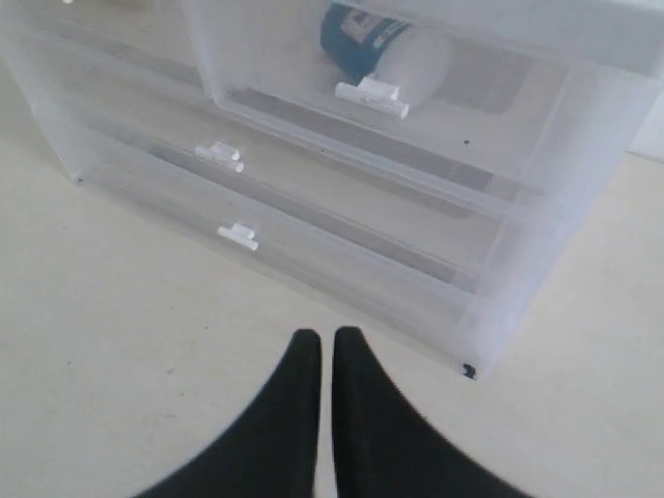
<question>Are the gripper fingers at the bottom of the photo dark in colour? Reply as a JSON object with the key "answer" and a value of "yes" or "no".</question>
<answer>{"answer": "yes"}</answer>
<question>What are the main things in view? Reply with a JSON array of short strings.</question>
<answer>["translucent plastic drawer unit", "blue and white bottle-like container", "pale surface", "dark gripper fingers"]</answer>
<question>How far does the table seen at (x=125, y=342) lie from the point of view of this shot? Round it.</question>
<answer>33 centimeters from the camera.</answer>
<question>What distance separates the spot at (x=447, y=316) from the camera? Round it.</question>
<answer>It's roughly 30 centimeters from the lens.</answer>
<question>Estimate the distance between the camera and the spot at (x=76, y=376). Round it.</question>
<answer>Its depth is about 32 centimeters.</answer>
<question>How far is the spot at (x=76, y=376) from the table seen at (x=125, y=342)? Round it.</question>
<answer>The distance is about 3 centimeters.</answer>
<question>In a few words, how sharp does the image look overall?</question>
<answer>Slightly soft and blurry</answer>
